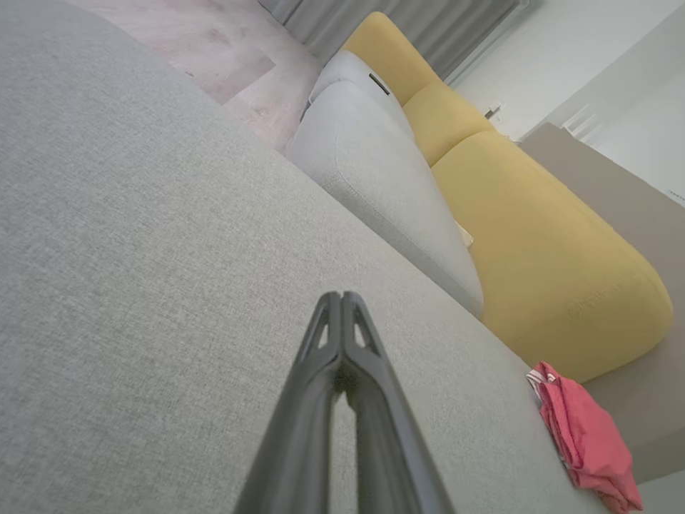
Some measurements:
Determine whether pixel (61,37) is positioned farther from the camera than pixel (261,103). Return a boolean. false
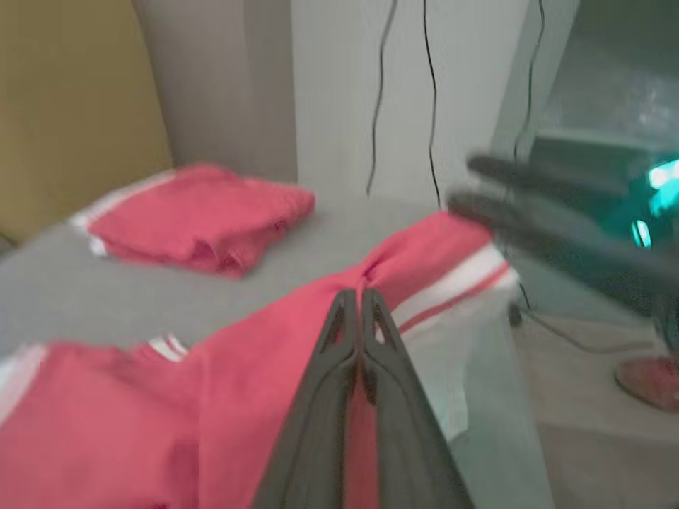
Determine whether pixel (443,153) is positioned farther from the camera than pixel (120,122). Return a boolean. true
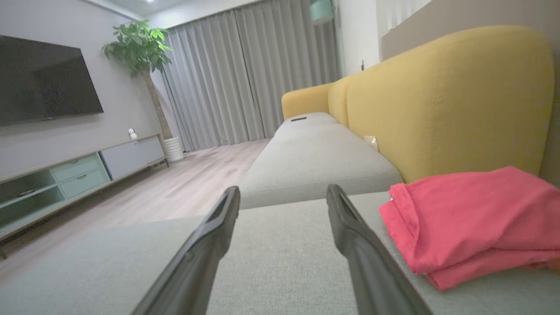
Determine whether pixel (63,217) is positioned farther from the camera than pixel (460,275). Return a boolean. true
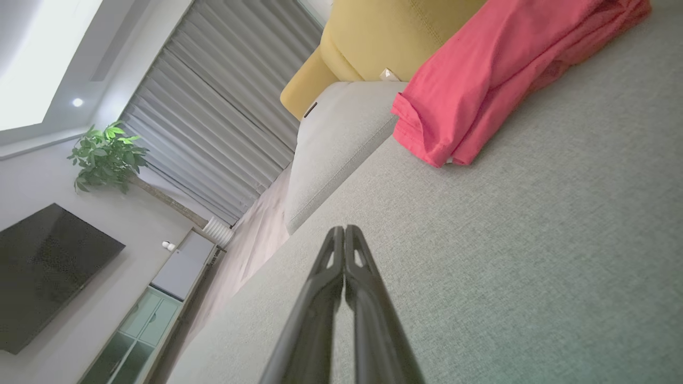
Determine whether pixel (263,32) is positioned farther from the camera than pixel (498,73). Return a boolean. true
